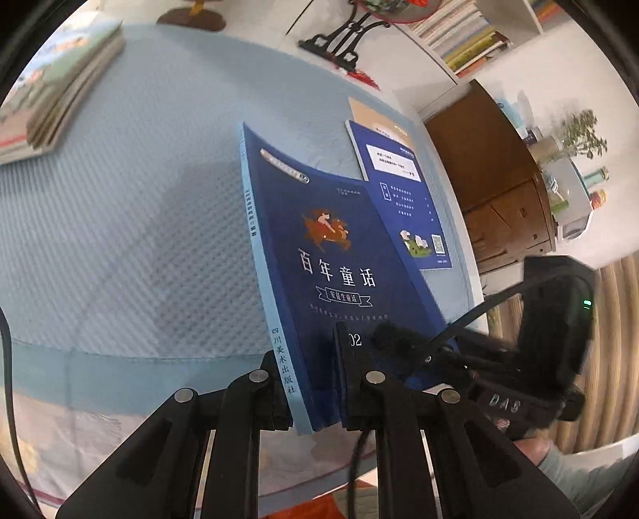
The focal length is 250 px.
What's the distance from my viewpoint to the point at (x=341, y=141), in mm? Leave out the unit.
288
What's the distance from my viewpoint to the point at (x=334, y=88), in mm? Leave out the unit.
339
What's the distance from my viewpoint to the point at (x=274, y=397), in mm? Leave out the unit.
74
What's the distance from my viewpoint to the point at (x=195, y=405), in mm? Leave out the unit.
64
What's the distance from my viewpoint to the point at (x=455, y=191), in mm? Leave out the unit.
568
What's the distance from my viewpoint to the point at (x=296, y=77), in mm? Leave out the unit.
291
